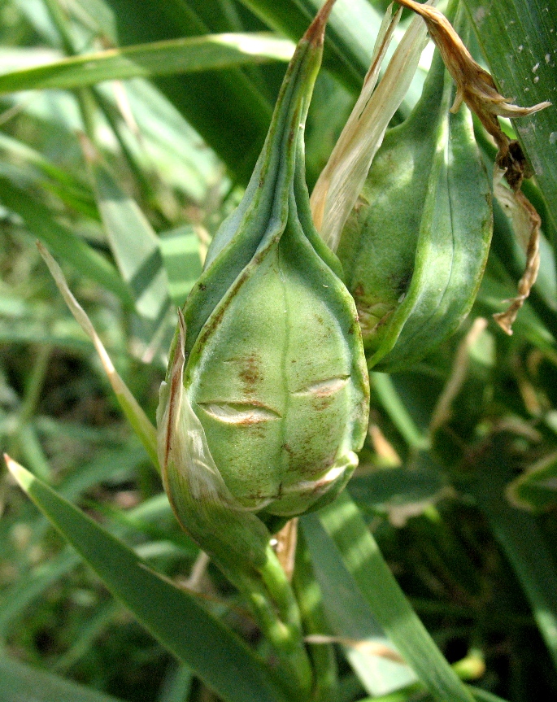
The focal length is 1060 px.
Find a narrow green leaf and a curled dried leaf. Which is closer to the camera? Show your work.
Narrow green leaf: at (131, 241), depth ≈ 28.5 cm
Curled dried leaf: at (526, 237), depth ≈ 20.0 cm
Depths: 20.0 < 28.5
Answer: curled dried leaf
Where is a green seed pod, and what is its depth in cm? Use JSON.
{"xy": [419, 230], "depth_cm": 17.1}
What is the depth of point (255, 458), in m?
0.164
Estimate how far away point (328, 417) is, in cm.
16.4
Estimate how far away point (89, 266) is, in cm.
32.1
